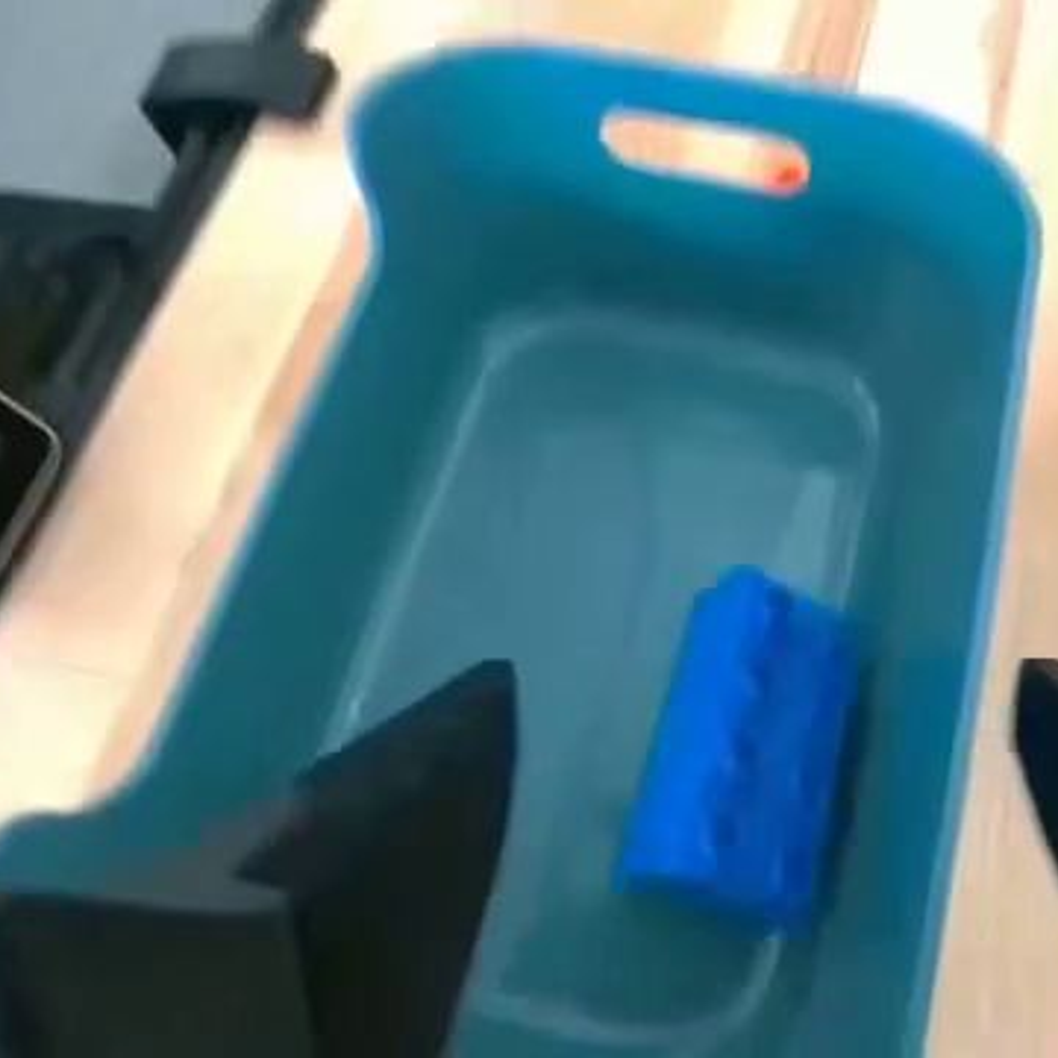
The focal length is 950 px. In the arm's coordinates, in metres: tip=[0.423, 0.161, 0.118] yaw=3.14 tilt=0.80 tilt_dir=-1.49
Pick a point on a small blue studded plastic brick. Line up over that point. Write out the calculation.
Small blue studded plastic brick: pixel (733, 812)
Spot straight below the gripper: (765, 815)
Gap right in the picture ≈ -0.006 m
Gap up in the picture ≈ 0.000 m
Picture right, in the arm's axes = (cos(yaw), sin(yaw)) = (cos(3.14), sin(3.14)) = (-1.000, 0.002)
Picture up, in the arm's axes = (-sin(yaw), cos(yaw)) = (-0.002, -1.000)
Move = gap right · picture right + gap up · picture up = -0.006 · (-1.000, 0.002) + 0.000 · (-0.002, -1.000) = (0.006, 0.000) m
New position = tip + move = (0.423, 0.161) + (0.006, 0.000) = (0.429, 0.161) m
Length of the move = √(0.006² + 0.000²) = 0.006 m
Lined up already (within 0.02 m)? 0.006 < 0.02, so yes
